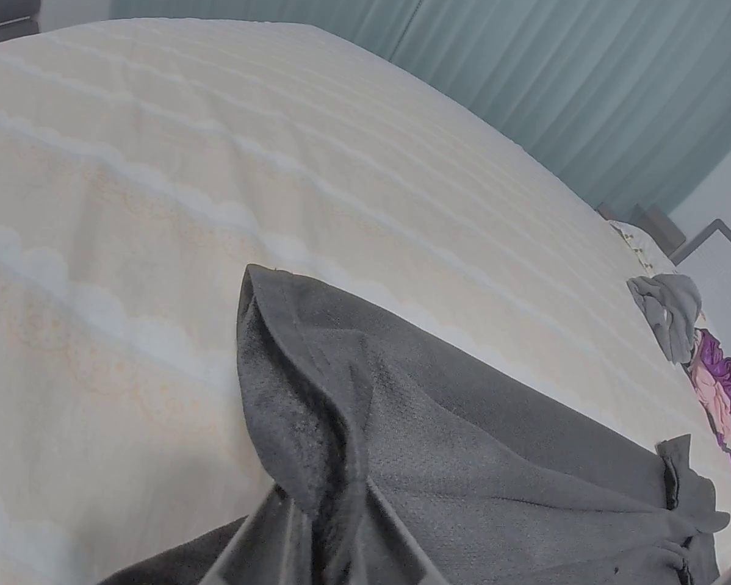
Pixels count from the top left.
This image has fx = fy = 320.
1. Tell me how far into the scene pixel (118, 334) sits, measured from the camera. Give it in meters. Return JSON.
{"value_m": 0.089}
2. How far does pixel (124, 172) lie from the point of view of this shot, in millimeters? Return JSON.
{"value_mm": 133}
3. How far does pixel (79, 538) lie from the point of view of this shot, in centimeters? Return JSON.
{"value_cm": 4.9}
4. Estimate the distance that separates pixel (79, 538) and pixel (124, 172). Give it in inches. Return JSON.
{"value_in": 6.5}
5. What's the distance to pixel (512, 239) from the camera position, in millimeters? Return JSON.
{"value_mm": 334}
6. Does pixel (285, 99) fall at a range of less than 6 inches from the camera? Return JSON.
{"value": false}
